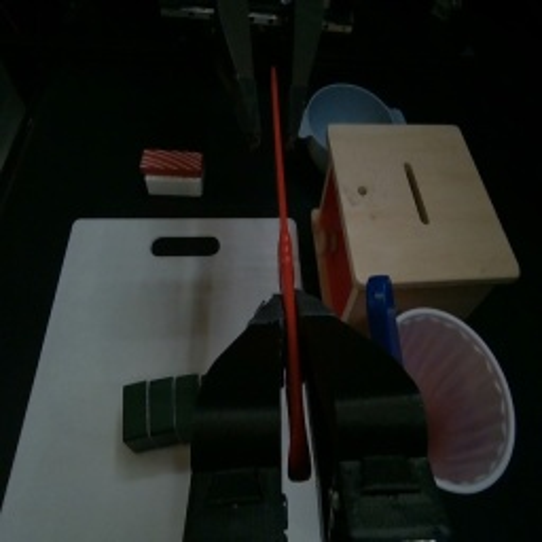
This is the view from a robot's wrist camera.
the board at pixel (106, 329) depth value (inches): 13.7
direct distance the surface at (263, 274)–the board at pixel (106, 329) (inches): 6.9
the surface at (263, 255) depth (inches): 15.9
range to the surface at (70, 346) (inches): 13.2
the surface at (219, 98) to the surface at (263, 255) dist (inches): 9.3
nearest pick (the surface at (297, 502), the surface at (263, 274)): surface at (297, 502)
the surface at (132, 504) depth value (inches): 11.2
